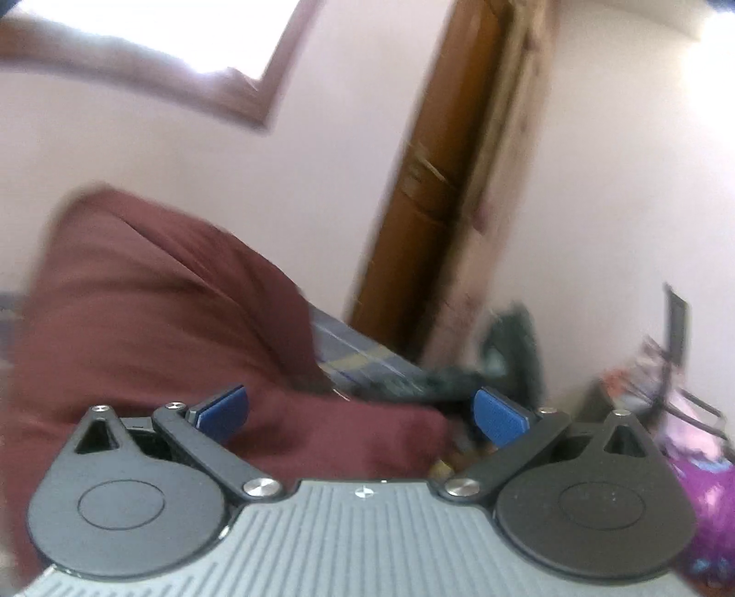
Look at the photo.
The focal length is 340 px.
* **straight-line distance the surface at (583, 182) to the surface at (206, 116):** 157.3 cm.
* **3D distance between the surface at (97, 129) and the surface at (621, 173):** 183.4 cm.
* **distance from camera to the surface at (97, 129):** 33.1 cm.
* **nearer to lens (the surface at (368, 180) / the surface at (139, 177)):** The surface at (139, 177).
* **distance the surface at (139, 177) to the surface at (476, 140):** 135.3 cm.
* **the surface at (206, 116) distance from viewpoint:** 48.1 cm.
